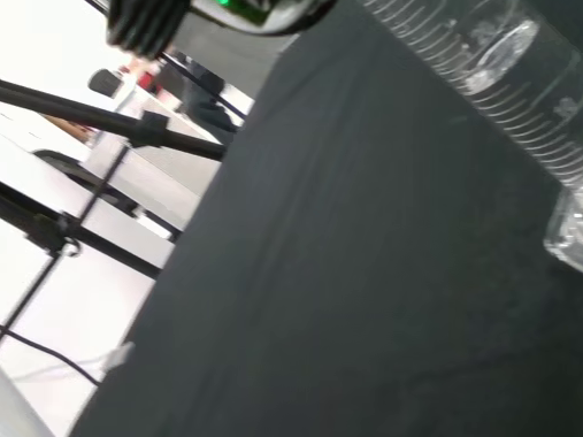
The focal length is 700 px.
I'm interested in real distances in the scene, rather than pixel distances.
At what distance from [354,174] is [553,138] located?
0.218 metres

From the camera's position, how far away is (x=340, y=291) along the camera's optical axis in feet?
1.053

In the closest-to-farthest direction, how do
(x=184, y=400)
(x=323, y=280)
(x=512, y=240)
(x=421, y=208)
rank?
1. (x=512, y=240)
2. (x=421, y=208)
3. (x=323, y=280)
4. (x=184, y=400)

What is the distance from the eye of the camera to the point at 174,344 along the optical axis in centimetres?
48.4

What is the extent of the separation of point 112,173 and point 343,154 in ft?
1.411

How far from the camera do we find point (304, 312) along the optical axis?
13.42 inches

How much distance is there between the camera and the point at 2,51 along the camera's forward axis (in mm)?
6561

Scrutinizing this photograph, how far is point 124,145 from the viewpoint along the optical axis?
0.780 m

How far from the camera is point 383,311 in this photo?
0.914 feet

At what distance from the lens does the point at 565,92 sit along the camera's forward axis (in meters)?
0.170

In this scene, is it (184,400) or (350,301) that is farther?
(184,400)

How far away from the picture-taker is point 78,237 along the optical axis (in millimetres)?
930

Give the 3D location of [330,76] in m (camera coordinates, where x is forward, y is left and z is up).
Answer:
(0.564, -0.032, 0.115)

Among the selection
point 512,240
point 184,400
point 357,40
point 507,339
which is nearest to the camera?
point 507,339

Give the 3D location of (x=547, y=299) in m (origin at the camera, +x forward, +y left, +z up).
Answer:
(0.205, -0.075, -0.024)

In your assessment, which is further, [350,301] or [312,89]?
[312,89]

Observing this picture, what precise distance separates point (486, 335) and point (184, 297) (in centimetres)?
34.4

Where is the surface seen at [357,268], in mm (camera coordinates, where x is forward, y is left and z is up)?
(320, -30, -23)

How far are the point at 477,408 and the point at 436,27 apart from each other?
10.9cm

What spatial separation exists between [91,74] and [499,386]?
6815 mm

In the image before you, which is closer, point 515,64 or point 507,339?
point 515,64

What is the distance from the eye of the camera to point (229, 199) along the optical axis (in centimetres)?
59.8

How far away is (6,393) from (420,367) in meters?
0.141
